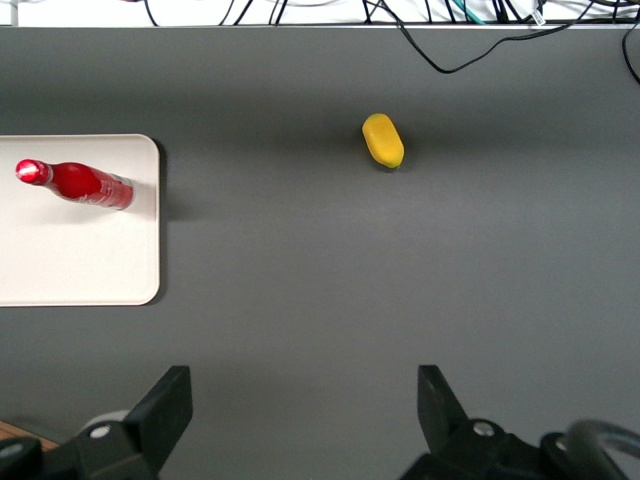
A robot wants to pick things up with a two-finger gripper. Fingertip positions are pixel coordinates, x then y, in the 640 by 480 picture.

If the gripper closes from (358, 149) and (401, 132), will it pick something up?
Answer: Yes

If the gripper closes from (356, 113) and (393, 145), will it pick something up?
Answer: No

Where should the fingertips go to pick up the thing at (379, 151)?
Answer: [[361, 152], [403, 139]]

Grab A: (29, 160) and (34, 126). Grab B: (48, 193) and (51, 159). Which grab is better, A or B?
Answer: B

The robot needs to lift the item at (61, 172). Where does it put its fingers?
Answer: [[49, 205], [54, 147]]

